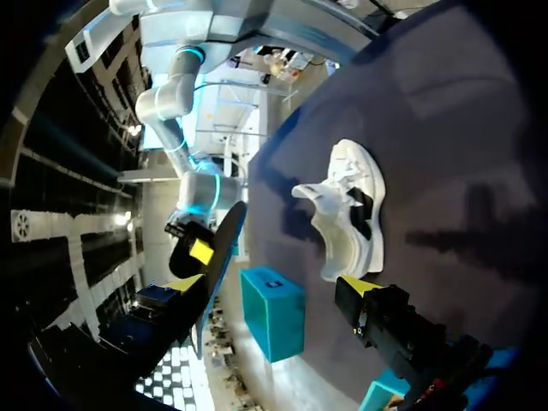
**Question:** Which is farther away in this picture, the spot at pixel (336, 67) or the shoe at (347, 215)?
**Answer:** The spot at pixel (336, 67)

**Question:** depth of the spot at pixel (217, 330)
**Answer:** Around 607.0 centimetres

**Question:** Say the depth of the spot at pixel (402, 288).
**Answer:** Around 24.8 centimetres

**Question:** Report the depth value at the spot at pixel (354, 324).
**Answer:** Around 7.6 centimetres

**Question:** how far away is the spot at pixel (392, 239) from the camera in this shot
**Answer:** Around 28.3 centimetres

